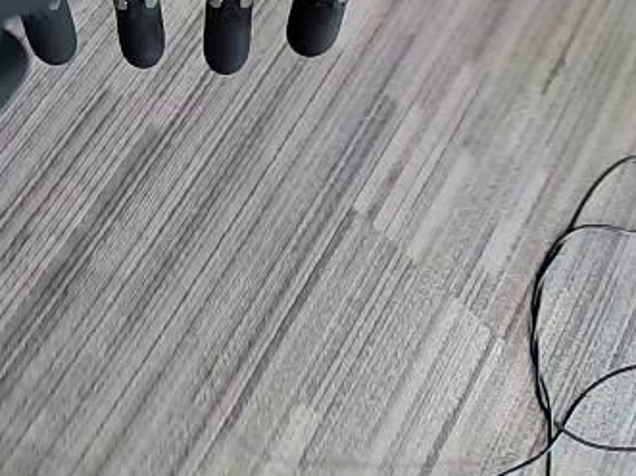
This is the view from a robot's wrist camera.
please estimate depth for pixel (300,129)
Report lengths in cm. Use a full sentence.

The camera is separated from pixel (300,129) by 61.6 cm.

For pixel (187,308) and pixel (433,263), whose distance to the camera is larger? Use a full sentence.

Seen from the camera, of pixel (187,308) and pixel (433,263) the further one is pixel (433,263).

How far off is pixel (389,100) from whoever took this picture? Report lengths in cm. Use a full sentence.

The distance from the camera to pixel (389,100) is 68.0 cm.

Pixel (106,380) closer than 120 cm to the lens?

Yes

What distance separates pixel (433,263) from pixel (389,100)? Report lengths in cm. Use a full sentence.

In the real scene, pixel (433,263) and pixel (389,100) are separated by 18.7 cm, point to point.

